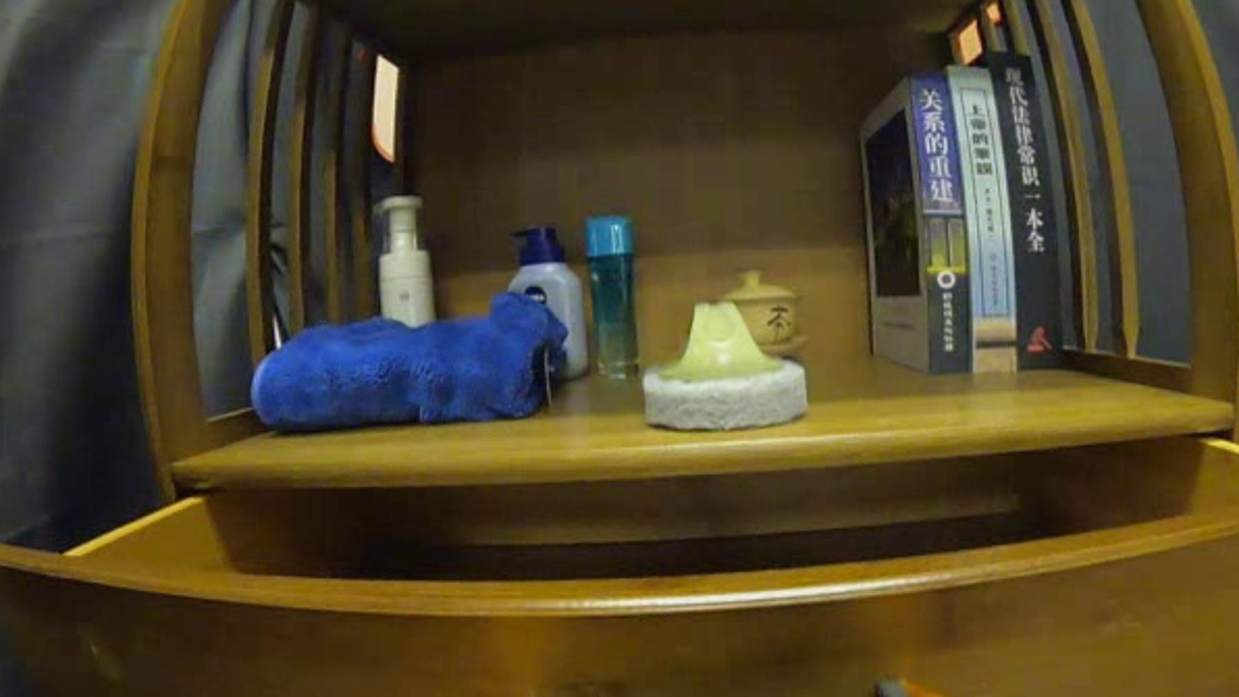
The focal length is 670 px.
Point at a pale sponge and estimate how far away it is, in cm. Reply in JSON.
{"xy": [722, 379], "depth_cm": 31.0}
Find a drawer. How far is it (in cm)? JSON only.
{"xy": [714, 656], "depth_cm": 14.2}
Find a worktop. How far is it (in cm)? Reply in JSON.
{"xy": [984, 431], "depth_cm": 27.2}
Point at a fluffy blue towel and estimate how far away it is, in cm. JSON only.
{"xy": [406, 371], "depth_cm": 35.0}
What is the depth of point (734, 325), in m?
0.338
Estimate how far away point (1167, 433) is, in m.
0.271
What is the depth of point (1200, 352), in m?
0.289
